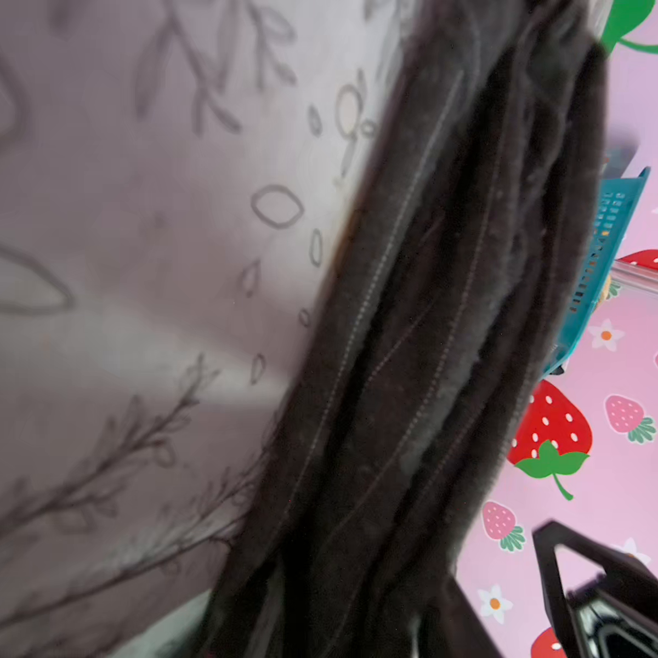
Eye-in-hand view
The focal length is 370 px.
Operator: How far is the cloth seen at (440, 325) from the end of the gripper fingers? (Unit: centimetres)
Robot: 6.2
